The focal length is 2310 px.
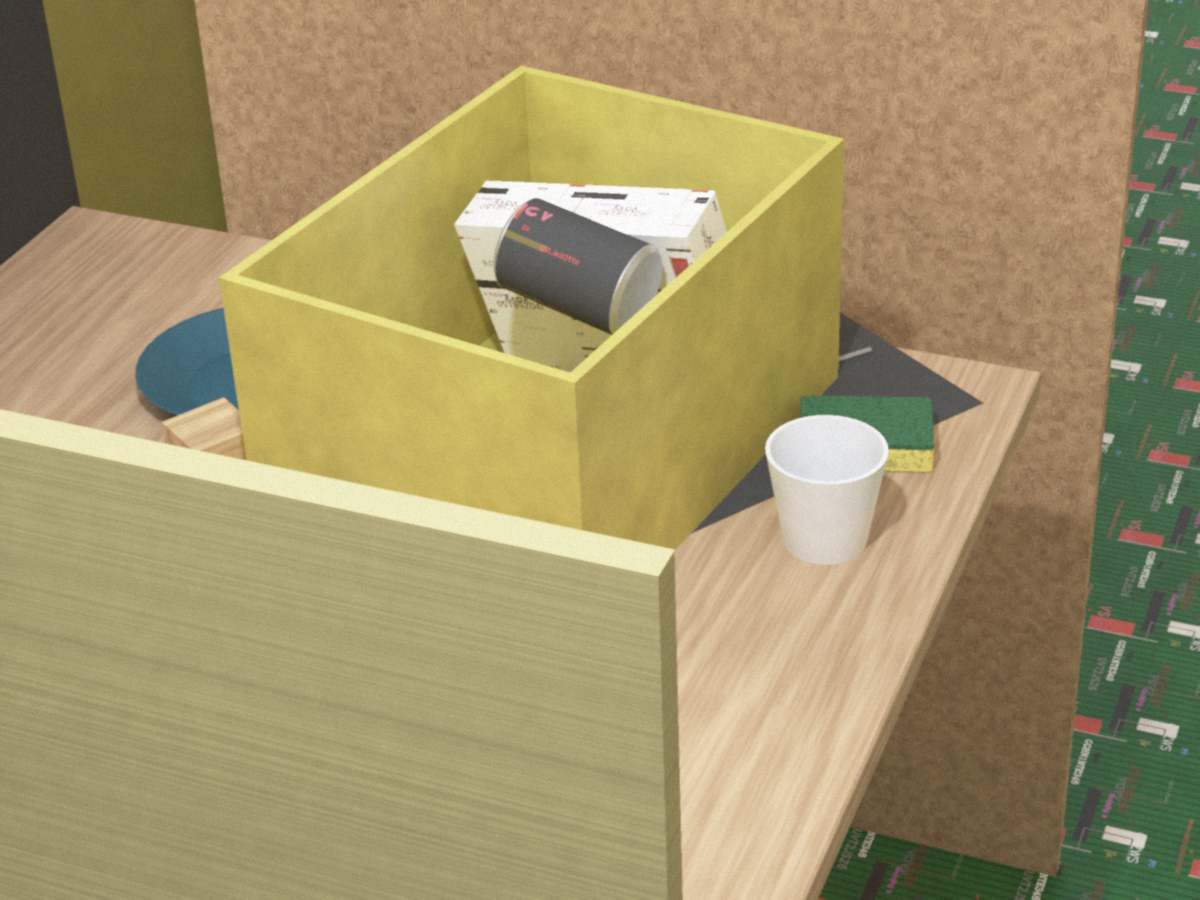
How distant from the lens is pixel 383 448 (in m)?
1.656

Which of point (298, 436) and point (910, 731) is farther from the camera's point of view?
point (910, 731)

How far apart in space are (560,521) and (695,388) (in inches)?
6.42

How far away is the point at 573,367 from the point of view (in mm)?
1895

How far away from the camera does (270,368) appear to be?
1677 mm

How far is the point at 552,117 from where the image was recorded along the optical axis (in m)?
1.933

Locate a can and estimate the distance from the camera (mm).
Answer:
(576, 265), 1708 mm

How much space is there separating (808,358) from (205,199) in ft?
5.953

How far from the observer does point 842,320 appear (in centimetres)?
199.9

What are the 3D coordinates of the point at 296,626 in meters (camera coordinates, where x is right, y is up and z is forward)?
(-0.144, -0.084, 1.092)

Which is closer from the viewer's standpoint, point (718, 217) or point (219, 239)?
point (718, 217)

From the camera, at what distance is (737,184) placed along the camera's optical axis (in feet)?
6.124

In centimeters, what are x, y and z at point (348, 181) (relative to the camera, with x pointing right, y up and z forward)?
(-26.8, 28.6, 245.8)

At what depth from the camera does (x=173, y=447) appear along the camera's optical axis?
42.73 inches

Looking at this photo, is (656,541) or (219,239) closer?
(656,541)

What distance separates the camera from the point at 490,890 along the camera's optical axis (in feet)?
3.749

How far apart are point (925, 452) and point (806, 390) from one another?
0.127m

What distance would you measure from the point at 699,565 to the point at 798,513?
8.7 centimetres
